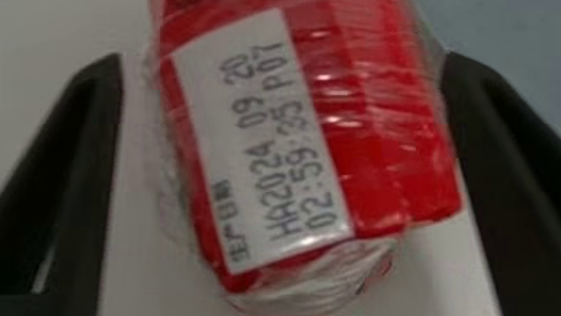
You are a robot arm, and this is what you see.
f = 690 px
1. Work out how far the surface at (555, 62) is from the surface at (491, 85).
6.2 cm
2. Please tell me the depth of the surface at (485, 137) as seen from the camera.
10.8 cm
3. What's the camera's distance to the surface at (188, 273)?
15.5 cm
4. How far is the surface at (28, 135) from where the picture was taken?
16.4 cm
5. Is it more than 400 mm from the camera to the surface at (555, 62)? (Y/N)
N
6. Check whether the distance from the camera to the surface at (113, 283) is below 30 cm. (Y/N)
Y
